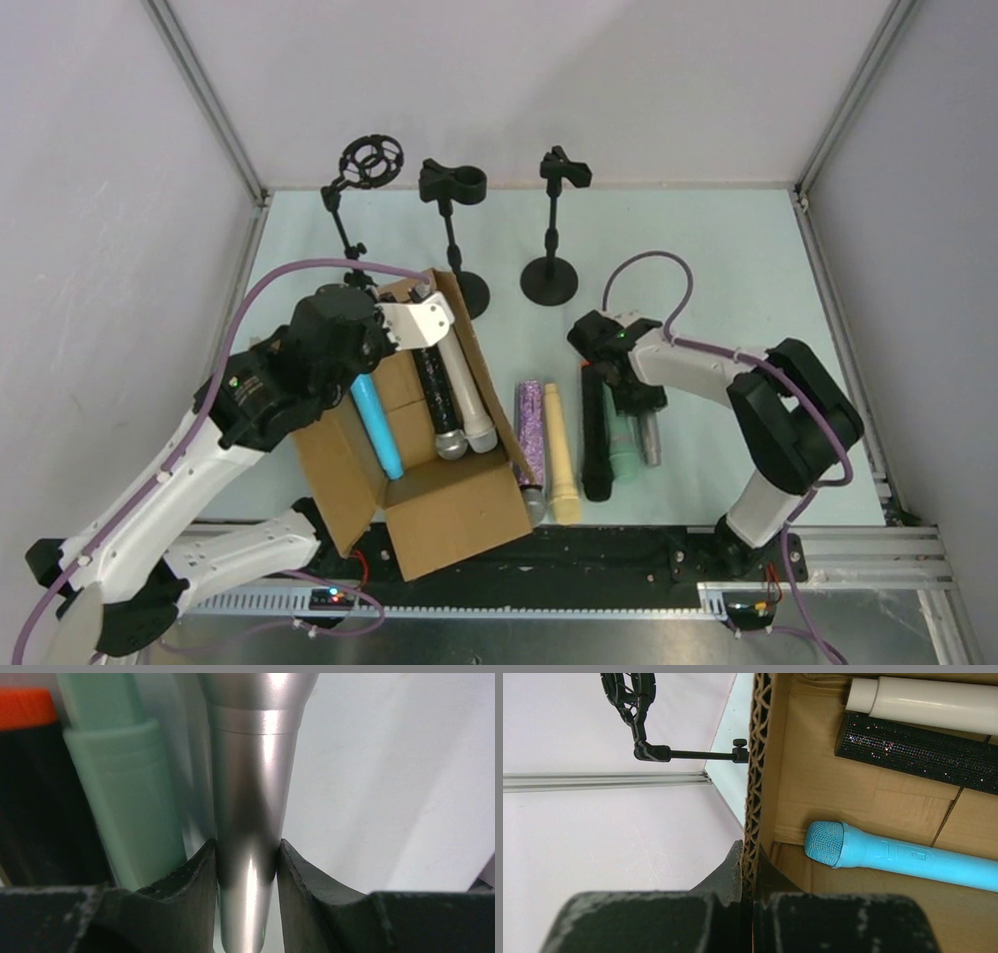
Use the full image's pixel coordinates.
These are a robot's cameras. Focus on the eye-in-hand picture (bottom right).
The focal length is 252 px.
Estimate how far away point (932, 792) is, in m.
0.235
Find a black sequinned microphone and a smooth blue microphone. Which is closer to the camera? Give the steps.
Black sequinned microphone: at (918, 752), depth ~ 20.1 cm
Smooth blue microphone: at (900, 857), depth ~ 23.9 cm
Compare the depths: 20.1 < 23.9
Answer: black sequinned microphone
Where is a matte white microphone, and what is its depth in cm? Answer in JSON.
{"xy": [934, 701], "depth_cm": 17.8}
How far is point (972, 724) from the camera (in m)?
0.181
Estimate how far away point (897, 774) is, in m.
0.229
